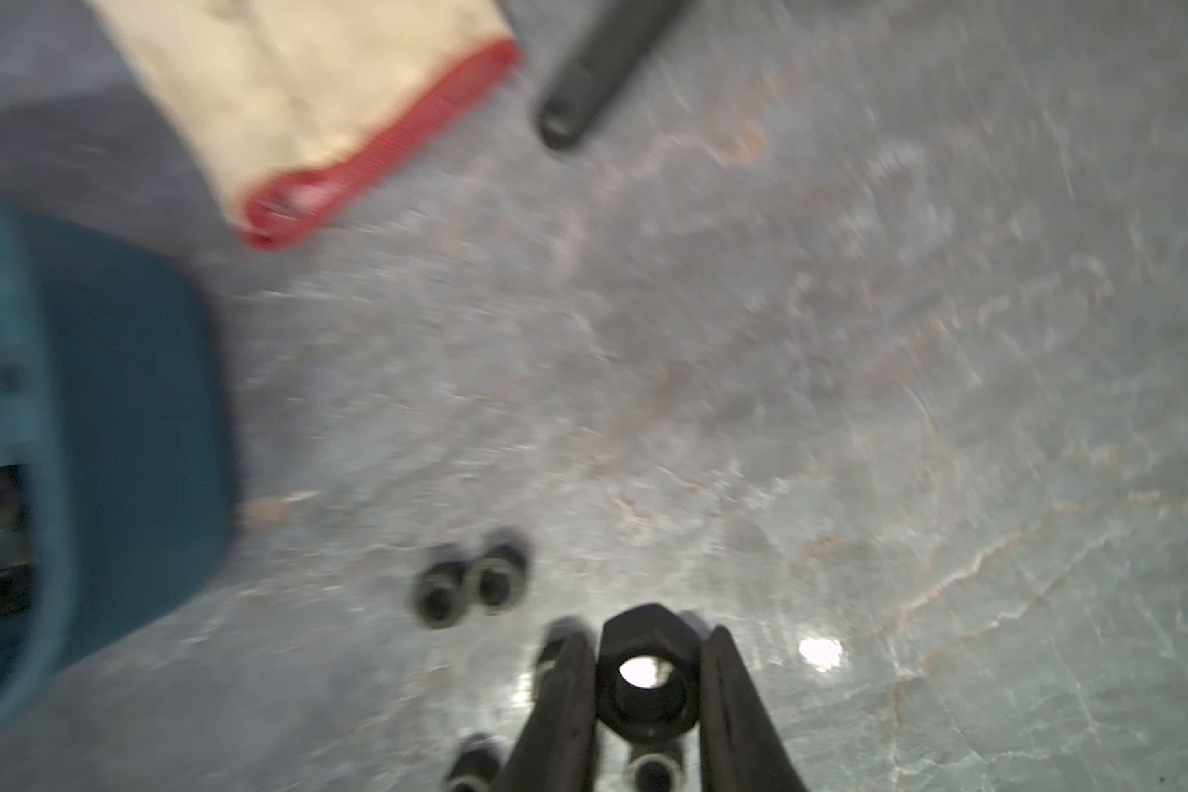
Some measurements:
Ignore everything else; how wide is the black nut seen at [439, 602] in cm?
Around 2.0 cm, I'd say.
